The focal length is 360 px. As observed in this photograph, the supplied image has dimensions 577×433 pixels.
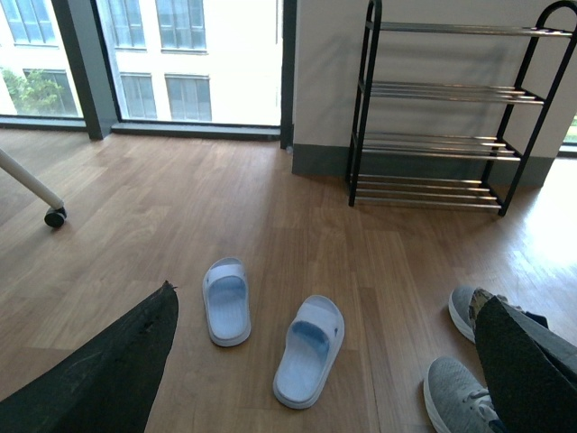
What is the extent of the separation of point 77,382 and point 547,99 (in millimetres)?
1238

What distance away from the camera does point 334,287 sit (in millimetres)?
826

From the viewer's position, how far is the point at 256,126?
1781 mm

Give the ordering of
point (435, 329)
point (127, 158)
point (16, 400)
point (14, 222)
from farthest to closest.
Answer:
point (127, 158) > point (14, 222) > point (435, 329) > point (16, 400)

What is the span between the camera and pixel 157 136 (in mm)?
1711

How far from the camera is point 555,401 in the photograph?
0.07m

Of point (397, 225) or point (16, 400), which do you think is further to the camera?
point (397, 225)

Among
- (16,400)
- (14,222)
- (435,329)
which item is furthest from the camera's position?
(14,222)

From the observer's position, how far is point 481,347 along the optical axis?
0.09m

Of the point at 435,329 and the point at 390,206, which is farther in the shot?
the point at 390,206

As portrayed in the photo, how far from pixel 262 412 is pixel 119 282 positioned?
1.512 ft

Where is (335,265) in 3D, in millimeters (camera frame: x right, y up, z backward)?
(115, -110, -890)

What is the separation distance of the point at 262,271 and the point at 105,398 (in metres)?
0.81

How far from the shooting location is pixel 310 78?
3.898 feet

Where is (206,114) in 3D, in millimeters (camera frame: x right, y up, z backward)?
(-436, 561, -1886)

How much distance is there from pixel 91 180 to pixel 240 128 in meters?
0.73

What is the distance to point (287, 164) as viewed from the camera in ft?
4.71

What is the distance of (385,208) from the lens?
1134 mm

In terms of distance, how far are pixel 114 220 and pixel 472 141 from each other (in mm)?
1203

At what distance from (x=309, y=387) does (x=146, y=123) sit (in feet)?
5.31

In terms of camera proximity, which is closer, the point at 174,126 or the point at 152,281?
the point at 152,281

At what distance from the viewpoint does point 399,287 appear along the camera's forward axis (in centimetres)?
82.7

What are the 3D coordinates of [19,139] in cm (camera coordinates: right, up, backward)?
(-124.7, 37.7, -164.7)
